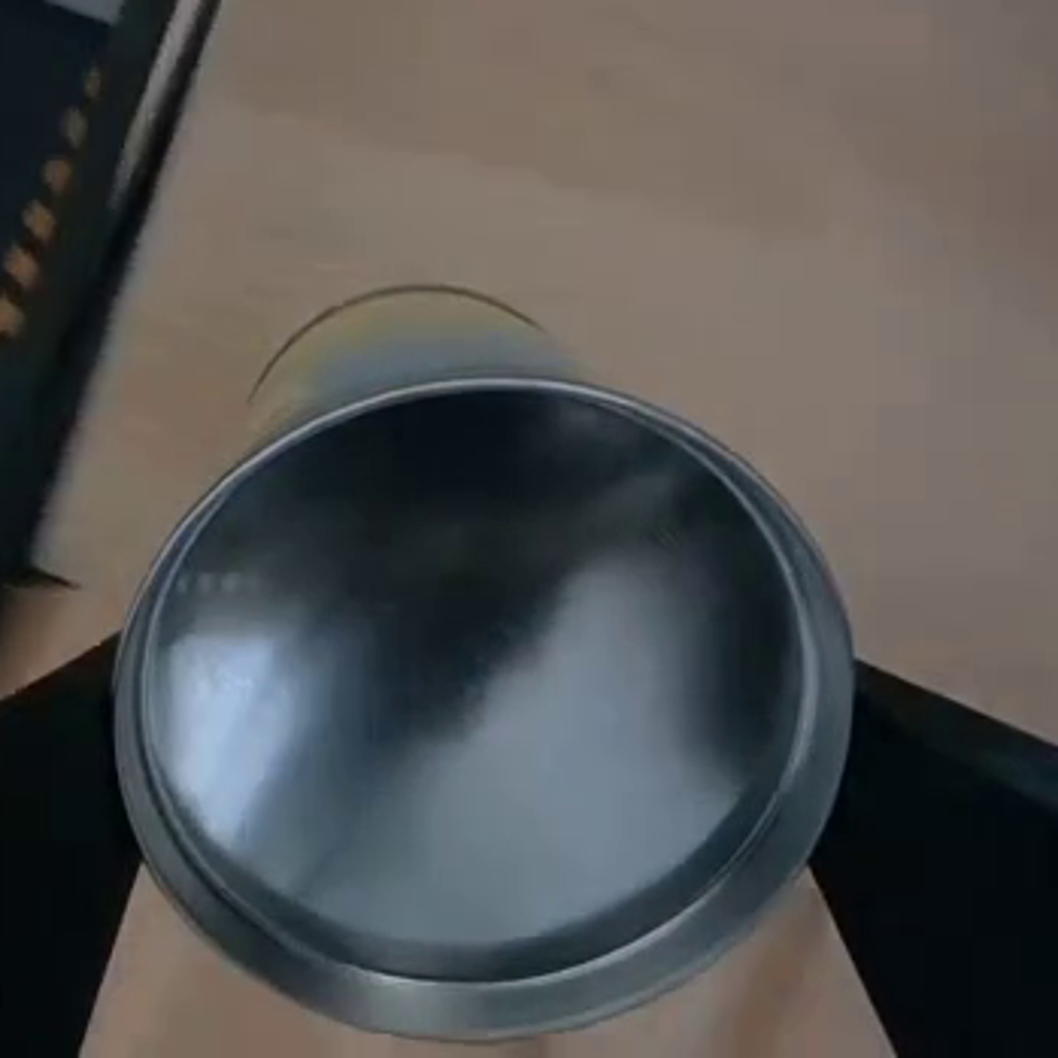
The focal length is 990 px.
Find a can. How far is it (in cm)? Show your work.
Pixel: (483, 710)
Opposite edges: (295, 998), (667, 412)
Span in the image = √((667 − 295)² + (998 − 412)²) = 694 px
Physical span ≈ 6.4 cm
Depth = focal length × physical span / span in the image = 990 × 6.4 / 694 = 9.1 cm
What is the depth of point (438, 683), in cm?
9.5
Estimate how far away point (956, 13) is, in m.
0.201
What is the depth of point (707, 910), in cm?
9.8
